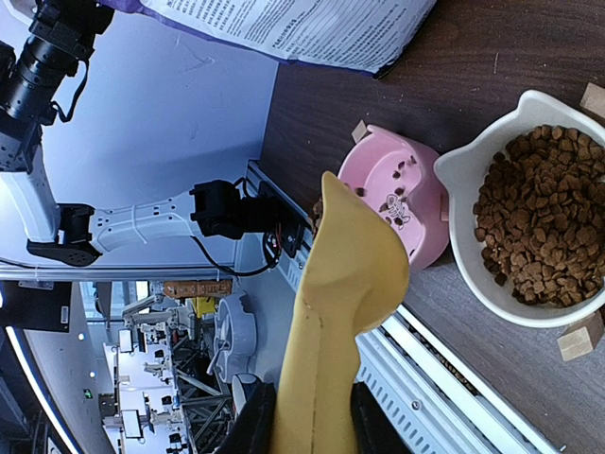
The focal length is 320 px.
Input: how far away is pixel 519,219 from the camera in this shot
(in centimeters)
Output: 15.7
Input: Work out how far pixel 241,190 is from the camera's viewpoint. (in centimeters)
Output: 74.0
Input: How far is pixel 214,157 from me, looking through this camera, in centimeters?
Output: 68.9
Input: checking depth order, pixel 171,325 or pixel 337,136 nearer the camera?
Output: pixel 337,136
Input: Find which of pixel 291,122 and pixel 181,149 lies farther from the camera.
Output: pixel 181,149
